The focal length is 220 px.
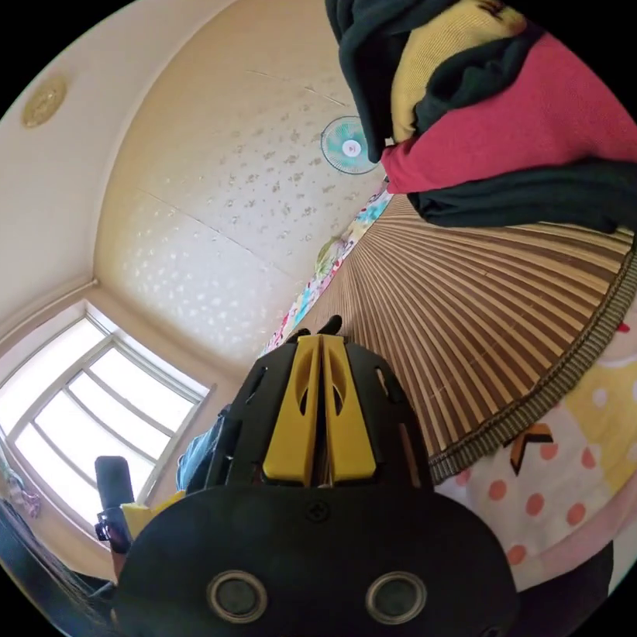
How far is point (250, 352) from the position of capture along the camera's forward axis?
2.001 meters

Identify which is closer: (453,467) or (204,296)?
(453,467)

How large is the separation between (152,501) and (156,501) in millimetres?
36

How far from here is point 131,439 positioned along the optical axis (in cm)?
123.3

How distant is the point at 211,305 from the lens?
182.2cm

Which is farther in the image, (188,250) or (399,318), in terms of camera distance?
(188,250)

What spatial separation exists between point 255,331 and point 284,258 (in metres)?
0.708

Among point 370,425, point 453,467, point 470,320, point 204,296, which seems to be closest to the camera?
point 370,425

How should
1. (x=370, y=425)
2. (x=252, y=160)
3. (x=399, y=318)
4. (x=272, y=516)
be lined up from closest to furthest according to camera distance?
(x=272, y=516)
(x=370, y=425)
(x=399, y=318)
(x=252, y=160)

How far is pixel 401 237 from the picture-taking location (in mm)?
418

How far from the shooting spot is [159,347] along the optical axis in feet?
6.102

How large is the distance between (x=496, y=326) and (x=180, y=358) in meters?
2.397

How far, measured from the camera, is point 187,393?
1826 millimetres

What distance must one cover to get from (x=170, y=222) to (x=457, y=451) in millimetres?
2132

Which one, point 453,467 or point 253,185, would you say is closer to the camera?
point 453,467

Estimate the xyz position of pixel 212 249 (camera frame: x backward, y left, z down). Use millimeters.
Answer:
(-1605, 849, -568)

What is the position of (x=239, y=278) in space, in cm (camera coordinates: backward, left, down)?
(-170.1, 64.5, -33.3)

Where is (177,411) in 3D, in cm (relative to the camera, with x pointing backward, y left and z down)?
(-169.3, 134.9, 86.2)

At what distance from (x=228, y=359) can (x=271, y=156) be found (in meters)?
1.836

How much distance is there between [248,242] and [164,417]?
1716 millimetres

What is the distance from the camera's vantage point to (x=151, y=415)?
1501 mm

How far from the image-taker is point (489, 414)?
0.091 metres

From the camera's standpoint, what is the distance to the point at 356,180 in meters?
1.336
